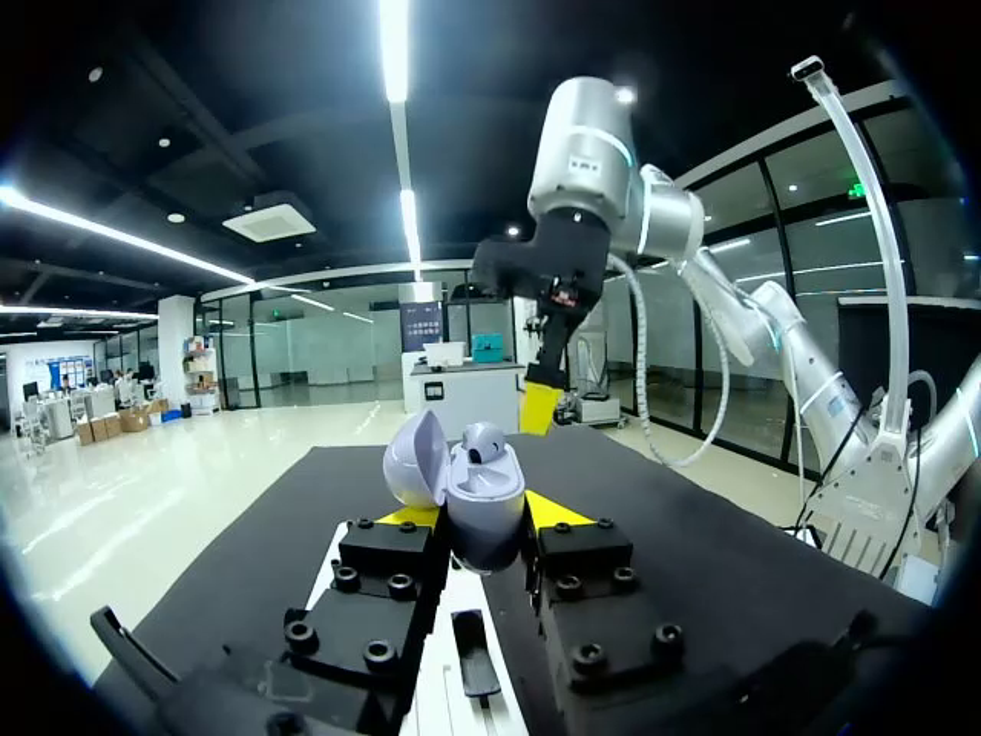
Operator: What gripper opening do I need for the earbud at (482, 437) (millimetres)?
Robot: 15mm.
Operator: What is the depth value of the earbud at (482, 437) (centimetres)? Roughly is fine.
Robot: 11cm.
